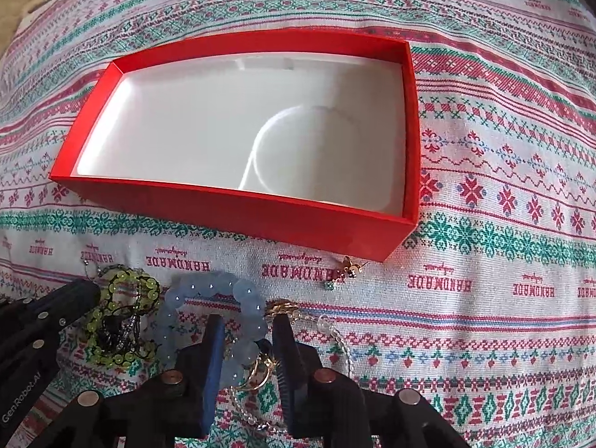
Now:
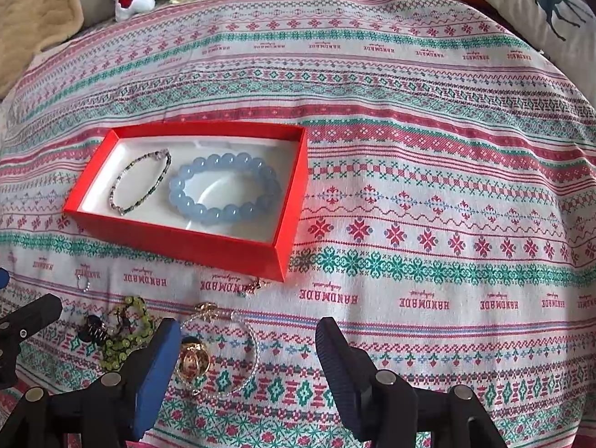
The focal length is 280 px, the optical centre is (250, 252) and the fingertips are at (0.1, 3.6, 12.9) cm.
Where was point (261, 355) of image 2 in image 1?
[354, 366]
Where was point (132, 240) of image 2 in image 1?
[153, 208]
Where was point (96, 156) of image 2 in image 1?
[92, 98]
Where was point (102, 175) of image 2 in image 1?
[102, 123]
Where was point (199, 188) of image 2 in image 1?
[250, 127]
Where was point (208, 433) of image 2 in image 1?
out of view
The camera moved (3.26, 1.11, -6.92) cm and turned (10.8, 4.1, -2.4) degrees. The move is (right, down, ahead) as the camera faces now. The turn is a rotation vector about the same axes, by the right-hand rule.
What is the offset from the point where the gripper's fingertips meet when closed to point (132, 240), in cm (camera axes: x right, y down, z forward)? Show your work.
Same point in image 1: (153, 208)
Lens distortion: small
Corrected for the turn = (153, 208) rotated by (-10.8, -4.1, 2.4) degrees = (132, 256)
Disparity in y = 256 - 240 = 16 px
Pixels from centre = 256 - 252 = 4 px
Depth = (focal length * move down - pixels from centre * move ahead) / disparity = (280 * 1.11 - 4 * (-6.92)) / 16 = (310.8 - (-27.68)) / 16 = 338.48 / 16 = 21.2 cm
Right of the camera ~ -9.6 cm
Down from the camera ~ -1.0 cm
Offset = (right, down, depth) - fingertips = (-9.6, -1.0, 21.2) - (0.1, 3.6, 12.9) = (-9.7, -4.6, 8.3) cm
Between the fingers? no
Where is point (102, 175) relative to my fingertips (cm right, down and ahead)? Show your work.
Same point in image 1: (102, 123)
Lens distortion: too large to triangulate
Depth ~ 22.6 cm
Right of the camera ~ -13.7 cm
Down from the camera ~ -7.1 cm
Offset = (right, down, depth) - fingertips = (-13.7, -7.1, 22.6) - (0.1, 3.6, 12.9) = (-13.8, -10.7, 9.7) cm
Between the fingers? no
